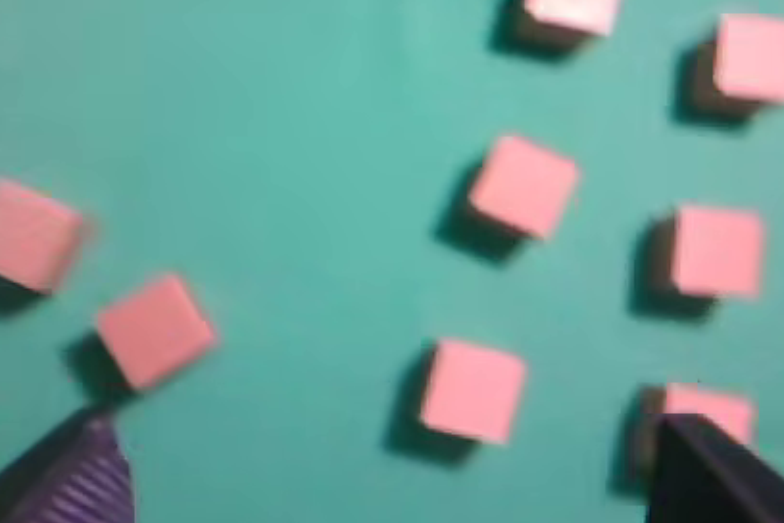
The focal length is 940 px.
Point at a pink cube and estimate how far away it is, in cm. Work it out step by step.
Location: (156, 329)
Endpoints: (114, 356), (196, 306)
Apparent size = sqrt((196 - 114)^2 + (356 - 306)^2) = 96 px
True size: about 3.2 cm
Distance = focal length * true size / apparent size = 940 * 3.2 / 96 = 31.3 cm
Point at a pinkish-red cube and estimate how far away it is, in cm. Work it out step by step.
Location: (25, 237)
Endpoints: (6, 278), (43, 195)
Apparent size = sqrt((43 - 6)^2 + (278 - 195)^2) = 91 px
True size: about 3.0 cm
Distance = focal length * true size / apparent size = 940 * 3.0 / 91 = 31.0 cm
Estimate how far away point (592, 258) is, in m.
0.373
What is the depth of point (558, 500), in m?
0.354
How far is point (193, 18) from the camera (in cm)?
37.7
